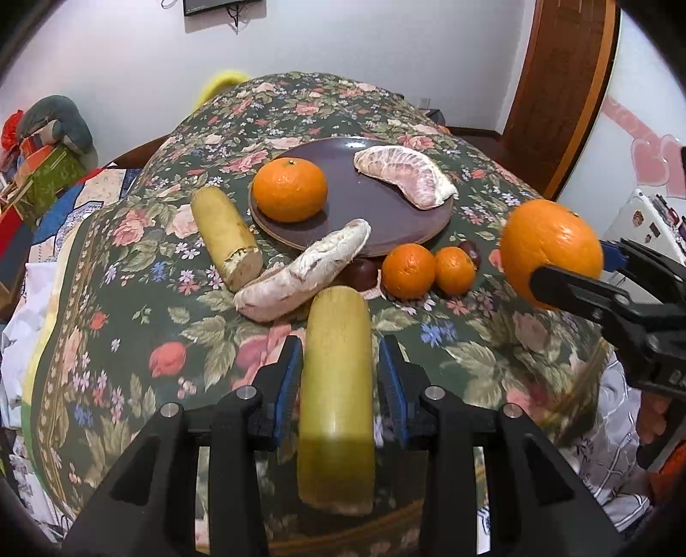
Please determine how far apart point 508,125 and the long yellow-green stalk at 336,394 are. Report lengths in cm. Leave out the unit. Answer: 245.9
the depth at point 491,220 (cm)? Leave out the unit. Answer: 23.9
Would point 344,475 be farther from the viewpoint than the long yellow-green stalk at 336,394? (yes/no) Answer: No.
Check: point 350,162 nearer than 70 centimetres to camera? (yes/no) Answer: Yes.
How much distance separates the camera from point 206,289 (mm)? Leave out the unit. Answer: 172
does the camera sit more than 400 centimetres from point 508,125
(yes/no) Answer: No.
